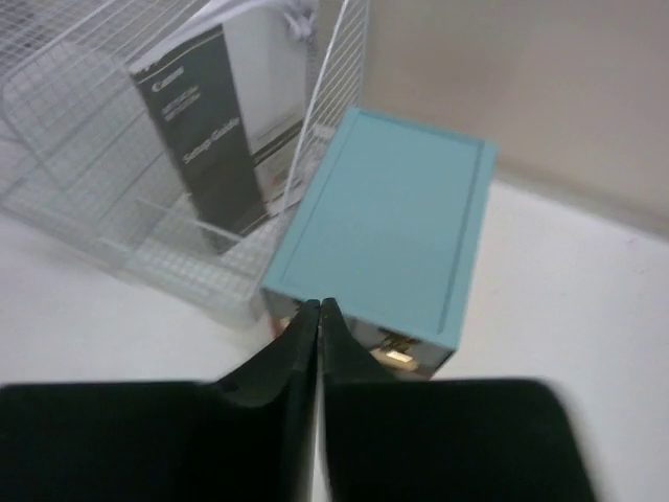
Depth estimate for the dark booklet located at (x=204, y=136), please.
~0.383 m.
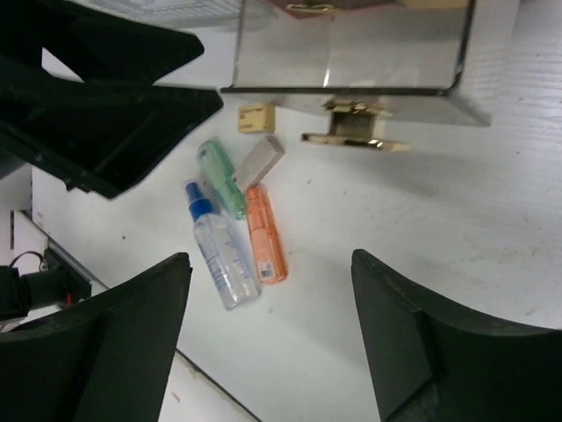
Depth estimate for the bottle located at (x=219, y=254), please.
~0.315 m.
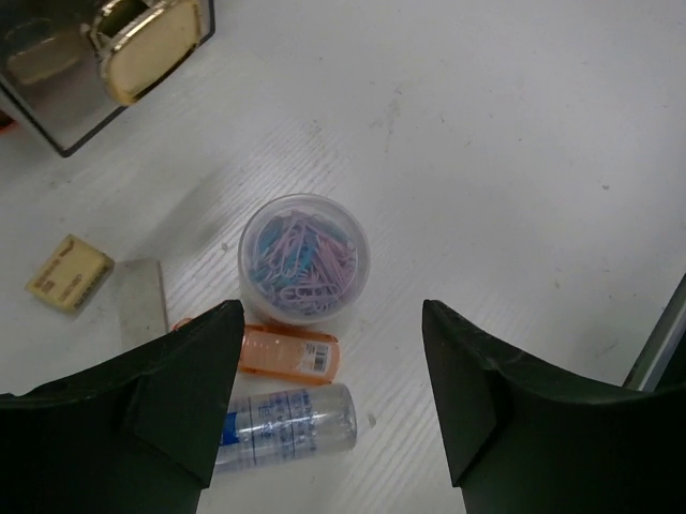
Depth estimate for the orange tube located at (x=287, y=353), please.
~0.214 m.
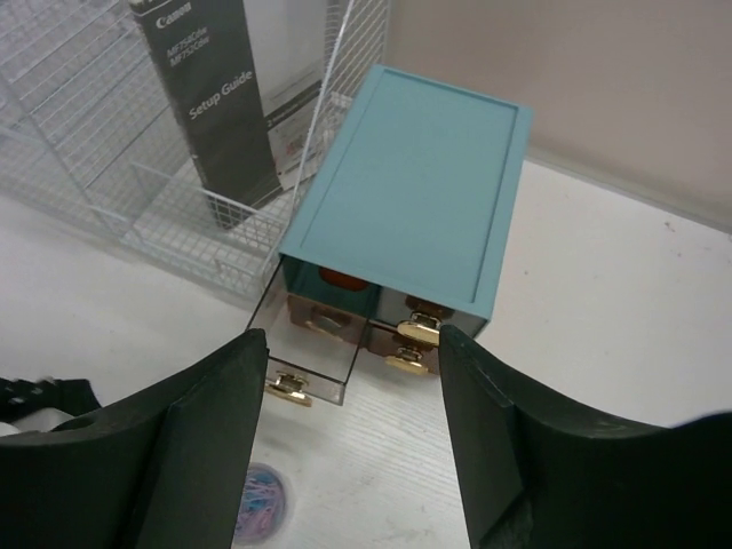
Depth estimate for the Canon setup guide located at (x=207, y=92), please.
~0.371 m.
